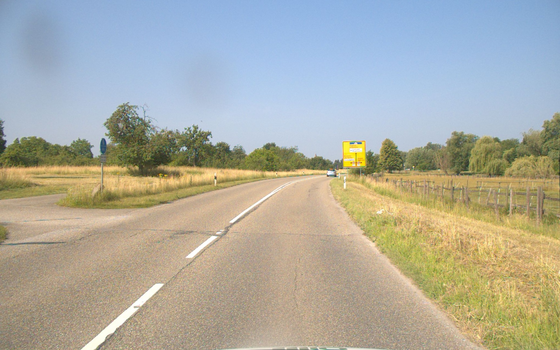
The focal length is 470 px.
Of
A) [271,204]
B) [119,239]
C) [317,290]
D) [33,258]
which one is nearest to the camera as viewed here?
[317,290]

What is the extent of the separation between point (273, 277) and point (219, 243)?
10.7ft

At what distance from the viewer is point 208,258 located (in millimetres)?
8233

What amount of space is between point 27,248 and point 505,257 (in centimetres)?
852

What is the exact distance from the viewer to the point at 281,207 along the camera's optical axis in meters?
19.9

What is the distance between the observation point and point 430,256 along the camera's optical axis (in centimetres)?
798

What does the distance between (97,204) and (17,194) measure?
26.6 feet

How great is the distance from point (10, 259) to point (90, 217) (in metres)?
7.24

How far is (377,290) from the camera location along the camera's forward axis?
21.0ft

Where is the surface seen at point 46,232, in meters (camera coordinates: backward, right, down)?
(-11.00, -5.57, 1.35)

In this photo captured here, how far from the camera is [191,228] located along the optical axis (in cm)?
1242

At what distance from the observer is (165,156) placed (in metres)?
52.3

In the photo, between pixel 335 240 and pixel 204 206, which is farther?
pixel 204 206

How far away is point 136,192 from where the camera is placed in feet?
75.0

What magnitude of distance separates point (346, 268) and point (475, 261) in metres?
2.12

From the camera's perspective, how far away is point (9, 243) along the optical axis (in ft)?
31.3

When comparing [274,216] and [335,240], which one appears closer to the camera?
[335,240]

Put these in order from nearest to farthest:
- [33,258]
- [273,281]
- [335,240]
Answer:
[273,281]
[33,258]
[335,240]

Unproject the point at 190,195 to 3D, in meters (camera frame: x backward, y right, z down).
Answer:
(-25.48, -5.11, 1.21)

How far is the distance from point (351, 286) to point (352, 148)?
5804 centimetres

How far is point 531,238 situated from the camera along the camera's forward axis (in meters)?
12.3

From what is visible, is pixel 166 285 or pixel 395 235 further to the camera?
pixel 395 235

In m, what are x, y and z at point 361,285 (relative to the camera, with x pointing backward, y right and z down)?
(-6.62, 1.09, 1.51)
